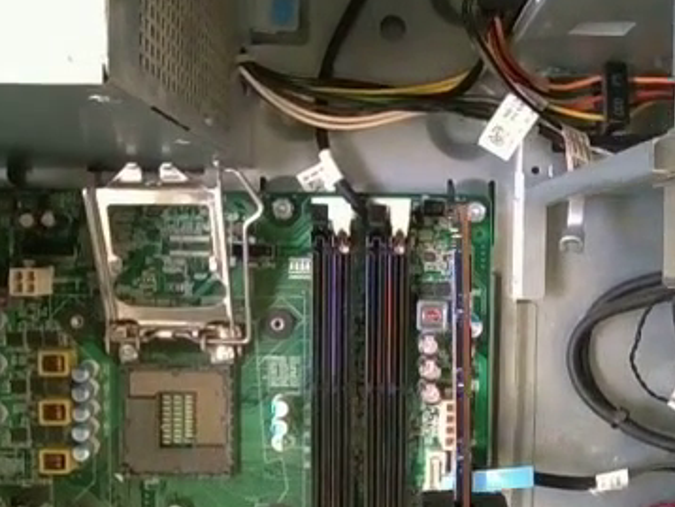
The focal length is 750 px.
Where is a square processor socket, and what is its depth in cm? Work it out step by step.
Pixel: (178, 432)
Opposite edges: (125, 421), (232, 421)
Span in the image = 232 − 125 = 107 px
Actual span ≈ 4.0 cm
Depth = focal length × actual span / span in the image = 750 × 4.0 / 107 = 28.0 cm
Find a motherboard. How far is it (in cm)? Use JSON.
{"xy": [57, 479], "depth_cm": 28.2}
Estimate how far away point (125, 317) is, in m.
0.274
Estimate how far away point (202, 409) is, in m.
0.280
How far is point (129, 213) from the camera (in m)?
0.278
